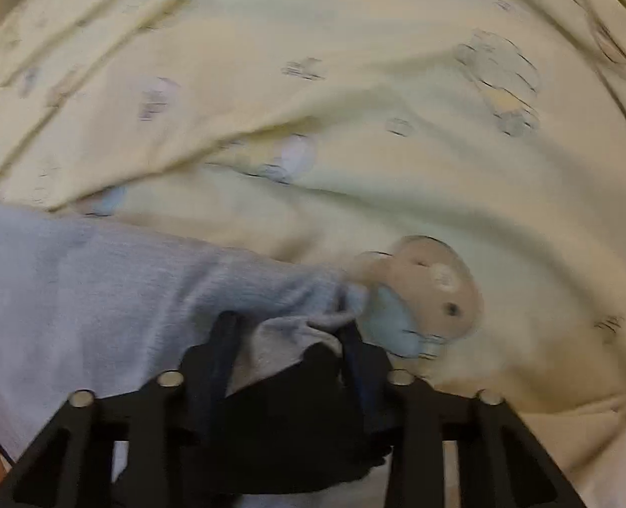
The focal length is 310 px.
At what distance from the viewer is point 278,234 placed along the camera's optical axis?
5.91 inches

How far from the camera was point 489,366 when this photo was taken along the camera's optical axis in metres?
0.130

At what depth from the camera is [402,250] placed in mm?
141

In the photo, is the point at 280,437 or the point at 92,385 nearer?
the point at 280,437

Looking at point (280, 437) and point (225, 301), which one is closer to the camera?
point (280, 437)

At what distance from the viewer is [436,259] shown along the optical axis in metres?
0.138

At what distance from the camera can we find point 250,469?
0.264ft

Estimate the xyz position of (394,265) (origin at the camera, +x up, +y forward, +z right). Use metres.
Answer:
(-0.006, 0.141, 0.038)

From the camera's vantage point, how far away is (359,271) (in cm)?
14.3

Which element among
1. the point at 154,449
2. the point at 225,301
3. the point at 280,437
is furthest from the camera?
the point at 225,301

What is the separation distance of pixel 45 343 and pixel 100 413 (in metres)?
0.132

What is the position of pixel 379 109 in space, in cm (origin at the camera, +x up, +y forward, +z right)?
(7.4, 14.5, 3.6)

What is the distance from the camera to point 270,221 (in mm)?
152

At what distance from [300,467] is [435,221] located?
11.8cm

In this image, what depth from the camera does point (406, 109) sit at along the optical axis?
14.2 cm

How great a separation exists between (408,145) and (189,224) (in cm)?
12.3

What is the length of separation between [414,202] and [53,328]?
0.728 ft

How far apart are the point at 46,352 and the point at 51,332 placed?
0.054 feet

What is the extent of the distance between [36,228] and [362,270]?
7.96 inches

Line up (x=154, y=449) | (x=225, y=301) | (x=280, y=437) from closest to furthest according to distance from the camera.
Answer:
(x=154, y=449)
(x=280, y=437)
(x=225, y=301)

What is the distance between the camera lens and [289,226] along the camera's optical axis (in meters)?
0.150

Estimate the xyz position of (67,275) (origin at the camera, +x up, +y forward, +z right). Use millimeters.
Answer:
(-15, 139, -144)
